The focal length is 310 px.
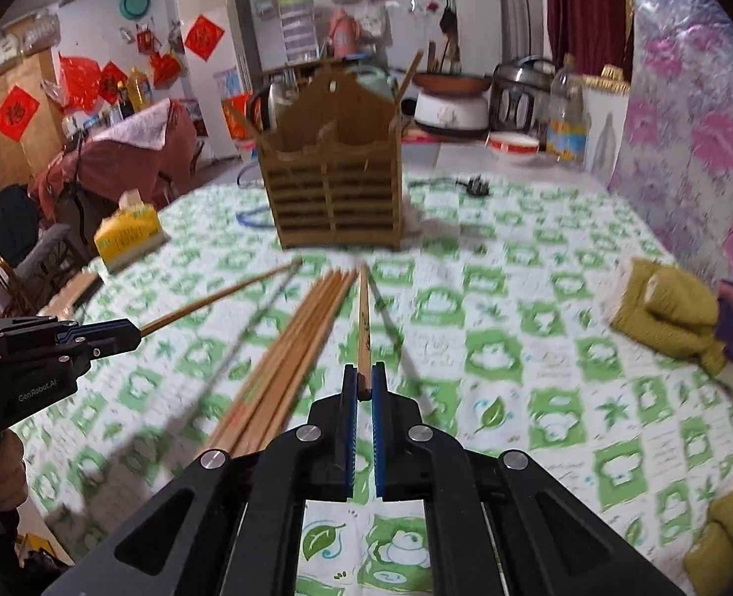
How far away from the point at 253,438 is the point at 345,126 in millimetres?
314

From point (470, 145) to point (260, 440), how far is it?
819 millimetres

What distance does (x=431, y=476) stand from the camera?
6.3 centimetres

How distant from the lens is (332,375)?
0.213 metres

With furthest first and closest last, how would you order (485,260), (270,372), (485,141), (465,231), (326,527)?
(485,141) → (465,231) → (485,260) → (270,372) → (326,527)

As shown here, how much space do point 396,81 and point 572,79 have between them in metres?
0.510

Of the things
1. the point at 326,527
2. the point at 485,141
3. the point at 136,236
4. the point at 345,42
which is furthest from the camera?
the point at 345,42

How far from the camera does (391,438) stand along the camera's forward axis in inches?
3.06

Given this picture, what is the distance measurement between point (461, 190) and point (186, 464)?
49.0cm

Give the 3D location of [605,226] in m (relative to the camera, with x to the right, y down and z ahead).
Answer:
(0.356, -0.105, 0.343)

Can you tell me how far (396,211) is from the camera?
30.5cm

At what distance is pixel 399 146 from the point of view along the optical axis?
0.886ft

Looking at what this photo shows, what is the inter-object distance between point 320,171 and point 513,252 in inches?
8.72

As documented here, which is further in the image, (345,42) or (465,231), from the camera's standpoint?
(345,42)

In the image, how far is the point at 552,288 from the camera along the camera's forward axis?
257 millimetres

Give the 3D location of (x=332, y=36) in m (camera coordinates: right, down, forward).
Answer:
(-0.224, -1.747, 1.480)

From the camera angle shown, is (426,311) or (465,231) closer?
(426,311)

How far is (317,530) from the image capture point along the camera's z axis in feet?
0.419

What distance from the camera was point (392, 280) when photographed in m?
0.288

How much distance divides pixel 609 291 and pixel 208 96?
9.359ft

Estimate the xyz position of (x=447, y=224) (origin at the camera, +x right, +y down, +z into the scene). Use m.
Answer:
(0.100, -0.090, 0.361)

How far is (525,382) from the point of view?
0.615 ft

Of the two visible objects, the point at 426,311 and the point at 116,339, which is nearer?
the point at 116,339
